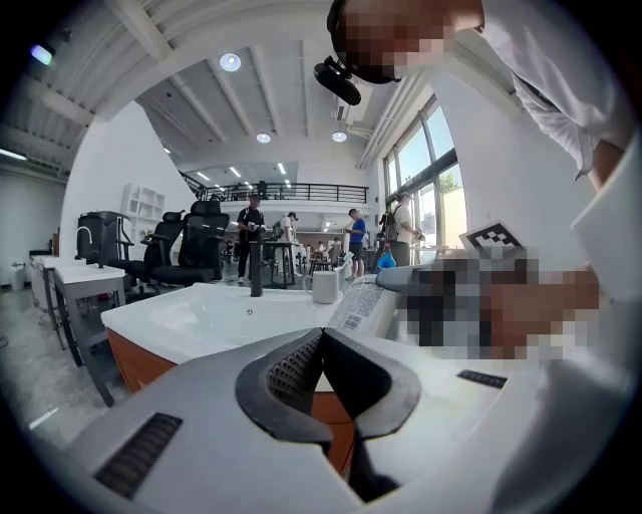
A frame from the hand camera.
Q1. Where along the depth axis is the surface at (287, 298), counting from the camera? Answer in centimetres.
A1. 48.0 cm, roughly.

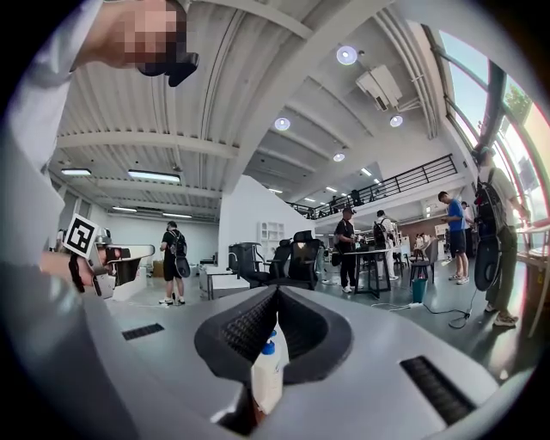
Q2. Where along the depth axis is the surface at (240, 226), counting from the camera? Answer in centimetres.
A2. 373.2 cm, roughly.

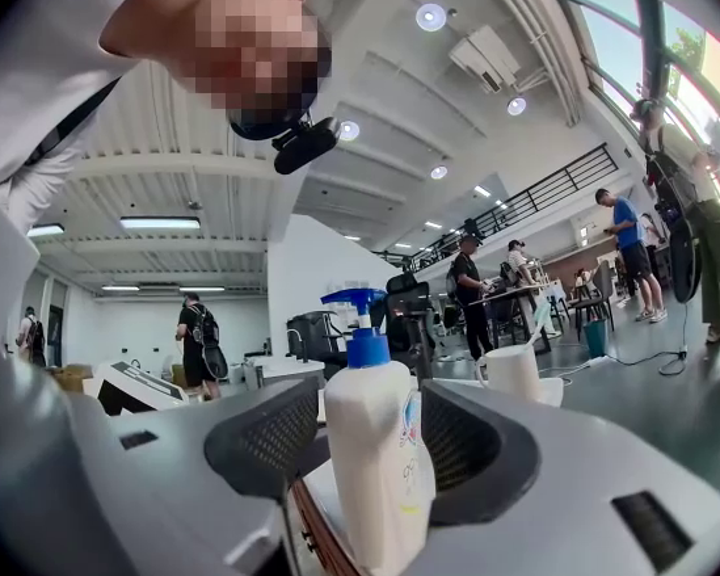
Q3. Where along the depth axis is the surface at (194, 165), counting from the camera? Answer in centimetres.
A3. 146.8 cm, roughly.

